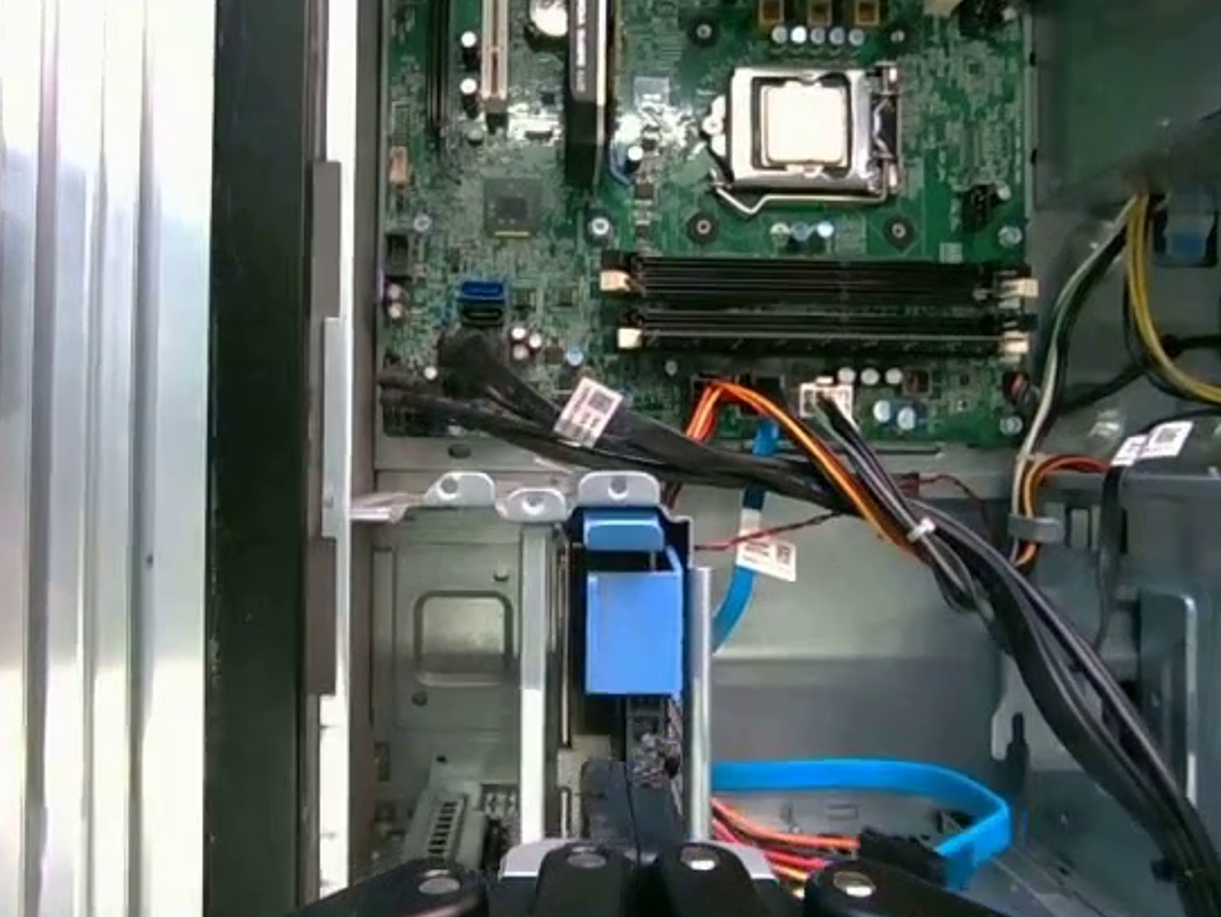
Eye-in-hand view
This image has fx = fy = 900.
I need the actual distance from the motherboard seen at x=710, y=134 to the blue bracket seen at x=634, y=607, not the on-screen one. (Unit: mm)
211 mm
Checking: how far is the motherboard from my camera right now? (Unit: mm)
334 mm
How long do you think the blue bracket seen at x=634, y=607 is? (Unit: mm)
40 mm
Could a parallel gripper set to 9.4 mm close around the blue bracket seen at x=634, y=607?
no
Guess how far the blue bracket seen at x=634, y=607 is from the lens. (Unit: mm)
192 mm
